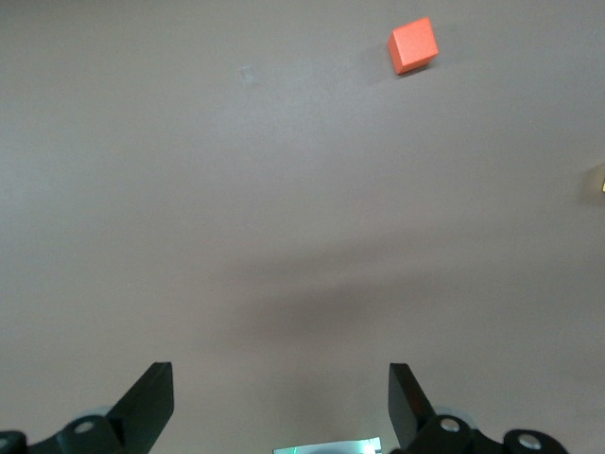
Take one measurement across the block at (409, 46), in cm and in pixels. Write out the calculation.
Actual span ≈ 5.8 cm
Endpoints: (391, 52), (434, 38)
Span in pixels = √((434 - 391)² + (52 - 38)²) = 45 px
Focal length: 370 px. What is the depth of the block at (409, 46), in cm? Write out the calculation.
Depth = focal length × actual span / span in pixels = 370 × 5.8 / 45 = 47.7 cm
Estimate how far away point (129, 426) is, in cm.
11.5
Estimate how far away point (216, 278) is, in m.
0.608
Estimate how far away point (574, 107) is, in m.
0.532
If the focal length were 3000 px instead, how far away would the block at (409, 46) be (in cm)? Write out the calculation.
Depth = focal length × actual span / span in pixels = 3000 × 5.8 / 45 = 386.7 cm
